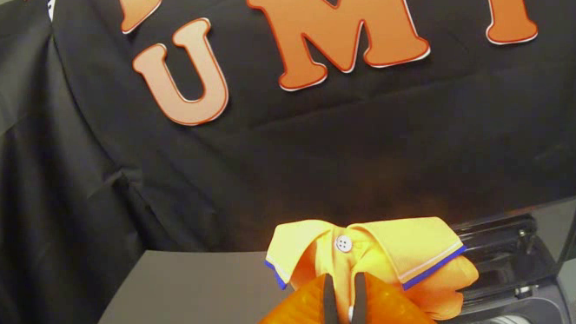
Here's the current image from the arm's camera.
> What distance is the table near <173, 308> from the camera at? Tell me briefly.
Estimated at 38.1 cm.
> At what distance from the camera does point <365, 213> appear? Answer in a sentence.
Its depth is about 85.5 cm.
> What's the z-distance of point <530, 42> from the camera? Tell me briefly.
Approximately 46.5 cm.
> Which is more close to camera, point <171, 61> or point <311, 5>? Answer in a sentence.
The closer one is point <311, 5>.
